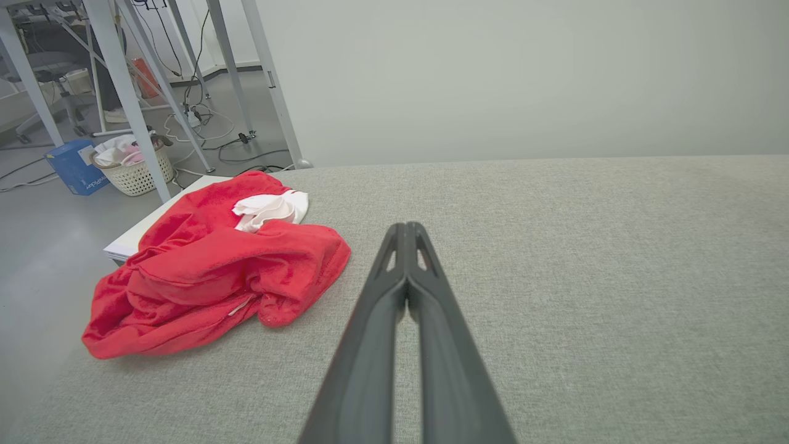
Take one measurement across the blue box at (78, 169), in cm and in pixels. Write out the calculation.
True size ≈ 21.6 cm
Endpoints: (65, 143), (90, 193)
Size in the image = √((90 - 65)² + (193 - 143)²) = 56 px
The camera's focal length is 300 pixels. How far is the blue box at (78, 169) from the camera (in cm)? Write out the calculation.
Depth = focal length · true size / size in the image = 300 · 21.6 / 56 = 115.7 cm
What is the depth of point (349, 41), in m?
0.569
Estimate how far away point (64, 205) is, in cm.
121.0
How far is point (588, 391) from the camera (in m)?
0.193
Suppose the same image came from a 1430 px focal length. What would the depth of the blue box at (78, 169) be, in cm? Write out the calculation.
Depth = focal length · true size / size in the image = 1430 · 21.6 / 56 = 551.6 cm
